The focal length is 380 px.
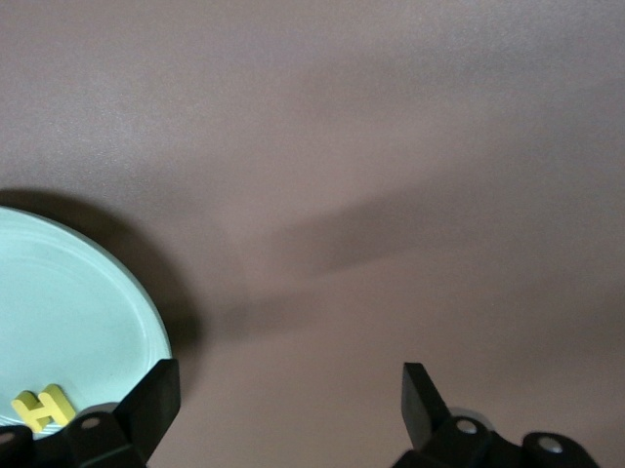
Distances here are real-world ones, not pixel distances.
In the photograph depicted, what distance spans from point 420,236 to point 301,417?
0.543 feet

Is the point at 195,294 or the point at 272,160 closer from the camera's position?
the point at 272,160

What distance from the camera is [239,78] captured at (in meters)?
0.207

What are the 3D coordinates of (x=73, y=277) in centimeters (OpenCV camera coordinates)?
(-15.3, 2.5, 23.8)

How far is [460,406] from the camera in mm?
290

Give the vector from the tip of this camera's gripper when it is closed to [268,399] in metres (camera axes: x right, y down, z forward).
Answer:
(-0.025, 0.058, 0.116)

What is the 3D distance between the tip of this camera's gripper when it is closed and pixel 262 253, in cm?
9.7

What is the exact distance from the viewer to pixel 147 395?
12.2 centimetres

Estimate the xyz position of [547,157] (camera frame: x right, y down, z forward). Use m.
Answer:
(0.141, -0.049, 0.229)

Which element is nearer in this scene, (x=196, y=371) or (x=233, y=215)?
(x=233, y=215)

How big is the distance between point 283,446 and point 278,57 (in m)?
0.278

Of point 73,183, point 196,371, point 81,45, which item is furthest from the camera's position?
point 196,371

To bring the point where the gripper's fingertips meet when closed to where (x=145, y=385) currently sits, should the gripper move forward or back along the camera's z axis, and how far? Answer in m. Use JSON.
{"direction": "back", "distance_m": 0.038}

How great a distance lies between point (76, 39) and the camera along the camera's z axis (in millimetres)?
198

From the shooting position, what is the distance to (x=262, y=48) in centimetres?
20.3

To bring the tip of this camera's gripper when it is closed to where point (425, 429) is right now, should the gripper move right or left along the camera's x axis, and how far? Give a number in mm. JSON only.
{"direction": "right", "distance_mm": 45}

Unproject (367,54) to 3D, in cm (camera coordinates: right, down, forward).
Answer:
(2.8, -10.1, 20.5)

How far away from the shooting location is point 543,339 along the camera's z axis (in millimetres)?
273

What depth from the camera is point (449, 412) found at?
0.381 feet

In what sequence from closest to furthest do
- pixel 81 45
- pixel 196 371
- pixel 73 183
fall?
1. pixel 81 45
2. pixel 73 183
3. pixel 196 371

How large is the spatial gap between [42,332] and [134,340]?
0.199ft

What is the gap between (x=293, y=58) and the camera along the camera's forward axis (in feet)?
0.673

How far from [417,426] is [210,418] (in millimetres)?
208

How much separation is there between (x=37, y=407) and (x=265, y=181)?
0.749 feet

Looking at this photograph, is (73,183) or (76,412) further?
(76,412)

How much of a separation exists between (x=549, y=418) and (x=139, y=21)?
0.392m

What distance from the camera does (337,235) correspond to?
0.240 metres
